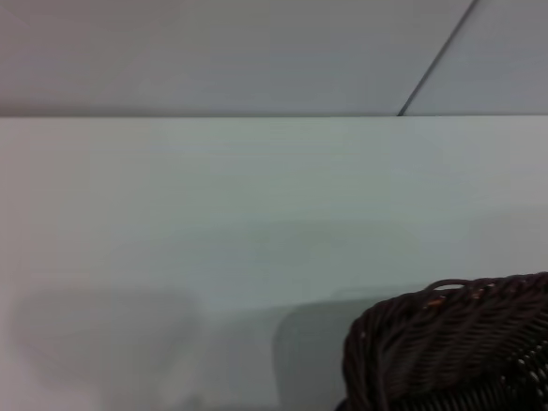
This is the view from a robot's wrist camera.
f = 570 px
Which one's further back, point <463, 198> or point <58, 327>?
point <463, 198>
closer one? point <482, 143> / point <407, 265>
point <407, 265>
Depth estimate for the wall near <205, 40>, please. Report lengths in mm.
383 millimetres
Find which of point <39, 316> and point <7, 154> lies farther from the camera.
point <7, 154>
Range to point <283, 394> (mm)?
358 millimetres
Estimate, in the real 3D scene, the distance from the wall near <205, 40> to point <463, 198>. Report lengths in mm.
247 millimetres
